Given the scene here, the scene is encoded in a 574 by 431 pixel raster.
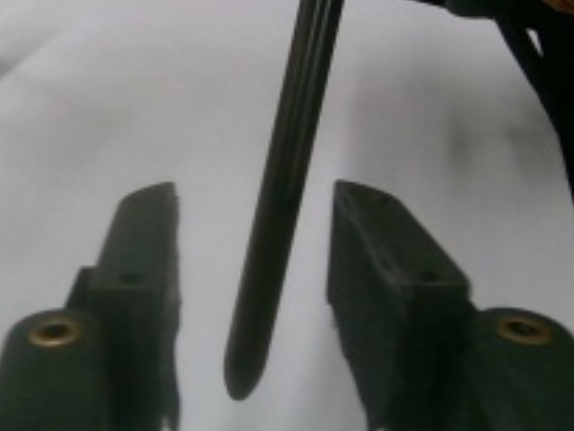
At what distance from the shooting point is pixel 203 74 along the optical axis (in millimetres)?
334

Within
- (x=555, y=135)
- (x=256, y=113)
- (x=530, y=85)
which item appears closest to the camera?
(x=256, y=113)

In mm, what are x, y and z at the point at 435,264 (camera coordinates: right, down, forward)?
(19, 6, 82)

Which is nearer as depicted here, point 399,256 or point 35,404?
point 35,404

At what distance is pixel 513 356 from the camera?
0.07 meters

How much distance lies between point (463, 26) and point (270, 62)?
0.19m

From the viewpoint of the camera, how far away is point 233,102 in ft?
1.04

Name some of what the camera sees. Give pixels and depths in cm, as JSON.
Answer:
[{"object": "dark handle", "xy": [295, 113], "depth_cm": 9.1}]

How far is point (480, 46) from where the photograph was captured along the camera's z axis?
1.477ft

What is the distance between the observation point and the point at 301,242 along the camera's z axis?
24.4 centimetres

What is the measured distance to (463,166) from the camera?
0.32 meters

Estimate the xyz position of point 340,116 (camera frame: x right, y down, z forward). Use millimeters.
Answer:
(27, -53, 331)

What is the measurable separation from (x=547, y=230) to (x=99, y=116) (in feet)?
0.69

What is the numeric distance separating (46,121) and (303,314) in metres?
0.15

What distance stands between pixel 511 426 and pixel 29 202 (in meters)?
0.20

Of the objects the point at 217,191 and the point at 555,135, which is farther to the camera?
the point at 555,135

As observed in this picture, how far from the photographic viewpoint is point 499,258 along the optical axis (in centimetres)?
26.5

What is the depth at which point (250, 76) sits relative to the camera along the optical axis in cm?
34.4
